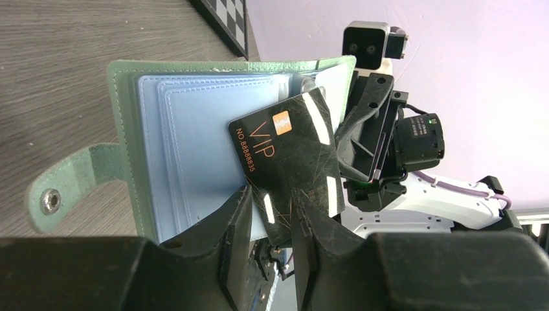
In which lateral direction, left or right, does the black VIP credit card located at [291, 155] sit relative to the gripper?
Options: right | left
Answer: right
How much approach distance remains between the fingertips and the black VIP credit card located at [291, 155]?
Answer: 1.1 centimetres
